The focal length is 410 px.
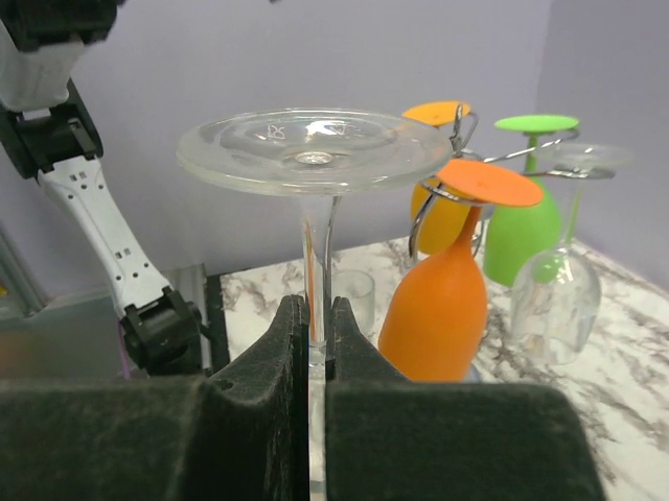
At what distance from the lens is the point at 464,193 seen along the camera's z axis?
0.838 ft

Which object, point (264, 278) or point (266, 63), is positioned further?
point (264, 278)

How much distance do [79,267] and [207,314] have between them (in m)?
0.278

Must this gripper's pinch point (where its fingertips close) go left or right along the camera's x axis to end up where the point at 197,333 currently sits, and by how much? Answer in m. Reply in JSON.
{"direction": "left", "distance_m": 0.172}

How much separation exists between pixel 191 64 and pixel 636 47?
70.3cm

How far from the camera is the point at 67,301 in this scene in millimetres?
737

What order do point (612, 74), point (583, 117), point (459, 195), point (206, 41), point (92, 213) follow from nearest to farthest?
point (459, 195) < point (92, 213) < point (206, 41) < point (612, 74) < point (583, 117)

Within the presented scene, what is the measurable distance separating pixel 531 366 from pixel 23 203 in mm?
821

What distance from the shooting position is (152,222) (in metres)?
0.743

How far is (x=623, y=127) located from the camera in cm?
69.4

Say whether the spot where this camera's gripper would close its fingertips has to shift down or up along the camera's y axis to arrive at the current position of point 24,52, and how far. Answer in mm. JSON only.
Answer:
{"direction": "up", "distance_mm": 177}

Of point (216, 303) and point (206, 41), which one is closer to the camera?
point (206, 41)

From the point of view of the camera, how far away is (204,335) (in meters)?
0.615

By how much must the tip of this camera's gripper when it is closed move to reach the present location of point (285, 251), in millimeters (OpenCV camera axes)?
(-103, -25, 713)

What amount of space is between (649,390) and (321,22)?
0.715m

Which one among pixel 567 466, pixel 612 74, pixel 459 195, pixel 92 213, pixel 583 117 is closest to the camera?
pixel 567 466

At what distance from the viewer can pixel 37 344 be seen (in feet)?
2.140

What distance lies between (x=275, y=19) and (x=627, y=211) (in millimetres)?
687

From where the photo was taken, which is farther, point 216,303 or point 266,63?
point 216,303

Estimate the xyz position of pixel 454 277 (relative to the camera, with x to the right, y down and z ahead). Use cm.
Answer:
(8.6, 1.7, 30.3)

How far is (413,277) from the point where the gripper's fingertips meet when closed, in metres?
0.186

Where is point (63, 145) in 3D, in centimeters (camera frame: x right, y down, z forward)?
(-31.6, -12.5, 46.6)

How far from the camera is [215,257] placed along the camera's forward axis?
82.1 centimetres

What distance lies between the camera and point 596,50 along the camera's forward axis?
0.709 metres

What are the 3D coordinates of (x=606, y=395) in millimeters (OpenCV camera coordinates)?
(347, 183, 522)

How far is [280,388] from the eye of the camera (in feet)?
0.238

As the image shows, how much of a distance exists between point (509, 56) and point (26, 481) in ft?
3.094
